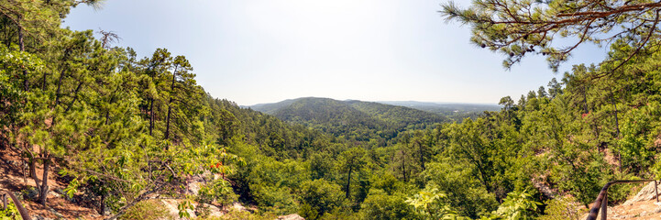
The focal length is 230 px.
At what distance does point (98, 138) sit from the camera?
6.33m

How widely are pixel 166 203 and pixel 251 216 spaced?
433cm

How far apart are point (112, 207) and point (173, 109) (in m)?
8.29

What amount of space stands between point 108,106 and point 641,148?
26805 mm

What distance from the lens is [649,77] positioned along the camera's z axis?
61.1ft

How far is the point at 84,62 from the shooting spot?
7.86 m

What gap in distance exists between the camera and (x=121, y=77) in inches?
338

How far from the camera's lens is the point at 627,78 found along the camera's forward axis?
60.2 ft

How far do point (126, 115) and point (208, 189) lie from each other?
6289mm

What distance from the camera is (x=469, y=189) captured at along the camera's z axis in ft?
57.1

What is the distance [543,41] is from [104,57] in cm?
1385

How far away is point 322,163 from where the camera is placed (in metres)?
45.6

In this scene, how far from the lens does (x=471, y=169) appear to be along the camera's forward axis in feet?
63.6

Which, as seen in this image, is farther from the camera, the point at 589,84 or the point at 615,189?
the point at 615,189

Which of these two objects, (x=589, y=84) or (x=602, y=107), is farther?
(x=602, y=107)

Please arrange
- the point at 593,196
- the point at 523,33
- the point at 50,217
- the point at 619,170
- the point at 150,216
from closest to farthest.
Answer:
the point at 523,33 → the point at 50,217 → the point at 150,216 → the point at 593,196 → the point at 619,170

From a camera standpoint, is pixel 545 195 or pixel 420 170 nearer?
pixel 545 195

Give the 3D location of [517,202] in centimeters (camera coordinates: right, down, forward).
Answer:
(273, 135, 338)

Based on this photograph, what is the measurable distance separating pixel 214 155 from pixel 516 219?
591 centimetres

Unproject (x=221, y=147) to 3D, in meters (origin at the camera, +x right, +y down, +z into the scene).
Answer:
(-3.00, 1.02, 6.37)

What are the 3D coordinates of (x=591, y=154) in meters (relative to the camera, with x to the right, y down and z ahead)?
(15.41, 2.62, 13.66)

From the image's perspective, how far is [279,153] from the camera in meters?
59.7

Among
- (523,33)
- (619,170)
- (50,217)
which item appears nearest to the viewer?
(523,33)
